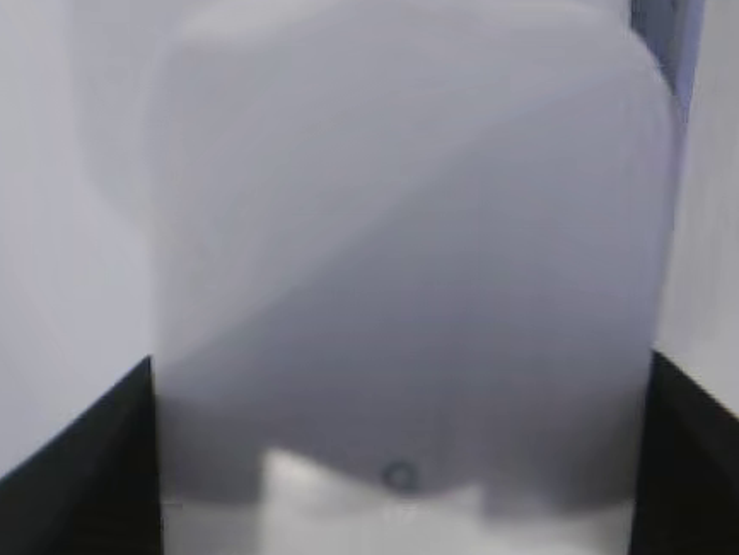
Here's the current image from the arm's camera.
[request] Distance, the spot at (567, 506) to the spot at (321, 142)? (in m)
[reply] About 0.06 m
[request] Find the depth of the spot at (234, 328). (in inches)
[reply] About 4 in
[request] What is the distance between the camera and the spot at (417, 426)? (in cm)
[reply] About 11 cm
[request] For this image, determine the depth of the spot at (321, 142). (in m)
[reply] About 0.10 m
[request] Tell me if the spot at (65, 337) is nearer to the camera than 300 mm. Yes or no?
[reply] Yes
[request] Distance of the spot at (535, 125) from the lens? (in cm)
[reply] About 10 cm
